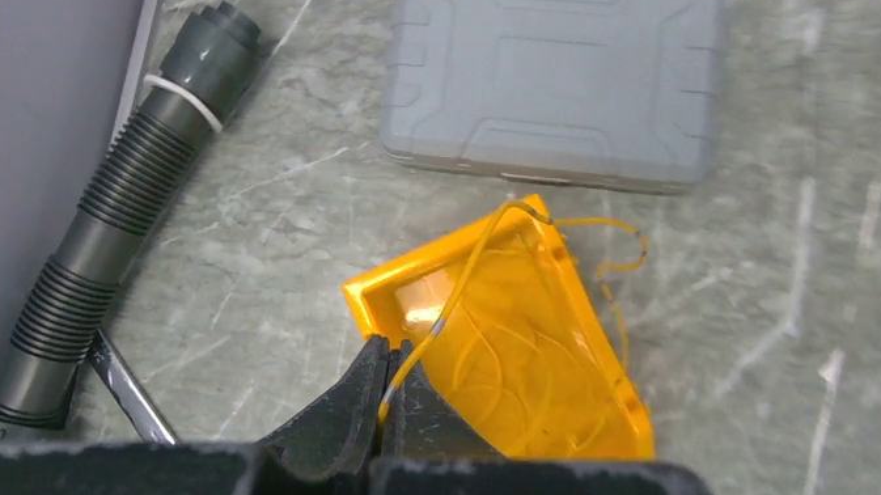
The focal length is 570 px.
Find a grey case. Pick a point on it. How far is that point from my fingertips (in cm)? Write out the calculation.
Where the fingertips would meet: pixel (394, 347), depth ≈ 14.9 cm
Grey case: pixel (555, 68), depth ≈ 33.3 cm
Forward = object depth − fingertip depth = 33.3 − 14.9 = 18.4 cm
Right of the fingertips ≈ 8.8 cm
Down from the fingertips ≈ -14.3 cm
Total distance = √(forward² + right² + down²) = √(18.4² + 8.8² + (-14.3)²) = 24.9 cm
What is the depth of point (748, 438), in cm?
36.1
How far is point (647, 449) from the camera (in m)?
0.303
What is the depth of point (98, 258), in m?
0.368
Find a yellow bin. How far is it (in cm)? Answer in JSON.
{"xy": [521, 363], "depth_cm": 37.5}
